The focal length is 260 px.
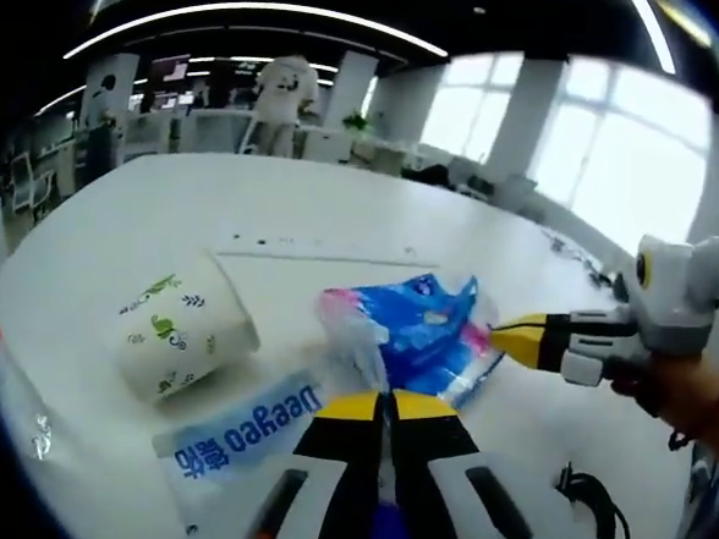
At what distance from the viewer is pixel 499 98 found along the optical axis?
2382 mm

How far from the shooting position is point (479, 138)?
2.769 meters

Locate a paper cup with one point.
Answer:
(182, 336)

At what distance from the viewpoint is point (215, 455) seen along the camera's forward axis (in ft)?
0.288

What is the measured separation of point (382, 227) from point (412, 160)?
2.885 metres

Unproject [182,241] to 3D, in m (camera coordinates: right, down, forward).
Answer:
(-0.207, -0.035, 0.252)

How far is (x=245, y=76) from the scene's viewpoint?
7.110 feet

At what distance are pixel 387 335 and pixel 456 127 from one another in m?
3.930

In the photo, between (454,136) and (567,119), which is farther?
(454,136)

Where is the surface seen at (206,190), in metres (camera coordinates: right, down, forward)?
(-0.281, -0.146, 0.399)

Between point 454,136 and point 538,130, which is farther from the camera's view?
point 454,136

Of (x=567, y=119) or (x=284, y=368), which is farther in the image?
(x=567, y=119)

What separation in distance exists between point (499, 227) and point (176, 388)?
2.683 feet

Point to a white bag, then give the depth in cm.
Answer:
[243, 428], 10.1 cm

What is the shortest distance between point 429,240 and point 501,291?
5.96 inches

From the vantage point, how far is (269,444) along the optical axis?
0.103 metres

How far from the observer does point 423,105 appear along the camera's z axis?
3889 millimetres

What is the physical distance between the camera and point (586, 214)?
5.079ft

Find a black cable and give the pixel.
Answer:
[601, 511]

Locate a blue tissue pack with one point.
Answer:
[426, 329]

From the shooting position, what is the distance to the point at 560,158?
174.5 cm
